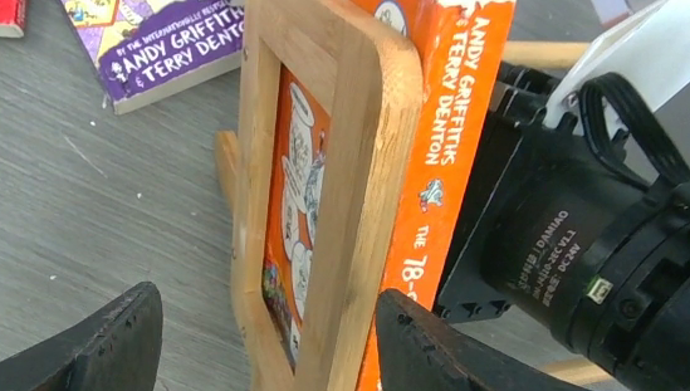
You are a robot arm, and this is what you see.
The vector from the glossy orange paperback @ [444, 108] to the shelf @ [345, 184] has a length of three centimetres.
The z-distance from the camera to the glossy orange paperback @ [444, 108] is fifteen centimetres.
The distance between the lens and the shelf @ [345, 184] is sixteen centimetres.
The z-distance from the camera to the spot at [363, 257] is sixteen centimetres.
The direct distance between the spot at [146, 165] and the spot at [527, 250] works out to twenty-five centimetres.
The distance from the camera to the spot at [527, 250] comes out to nineteen centimetres.
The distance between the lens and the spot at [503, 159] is nineteen centimetres.
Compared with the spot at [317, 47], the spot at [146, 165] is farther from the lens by seventeen centimetres.
